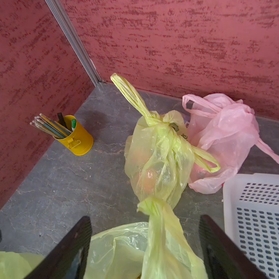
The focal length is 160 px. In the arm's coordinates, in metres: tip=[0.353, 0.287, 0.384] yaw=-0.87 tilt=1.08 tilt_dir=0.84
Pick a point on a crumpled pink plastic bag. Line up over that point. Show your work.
Crumpled pink plastic bag: at (223, 134)
Where the gripper would land: (179, 245)
Error right in the picture ≈ 0.122 m
Error up in the picture ≈ 0.179 m
Picture right, in the arm's axes = (cos(yaw), sin(yaw)) = (cos(-0.87), sin(-0.87)) = (0.645, -0.764)
Picture up, in the arm's axes = (-sin(yaw), cos(yaw)) = (0.764, 0.645)
Move = error right × picture right + error up × picture up = 0.122 × (0.645, -0.764) + 0.179 × (0.764, 0.645) = (0.215, 0.022) m
New position = tip + move = (0.353, 0.287) + (0.215, 0.022) = (0.568, 0.309) m
Length of the move = √(0.215² + 0.022²) = 0.216 m
Lined up before moving (within 0.02 m)? 0.216 ≥ 0.02, so no
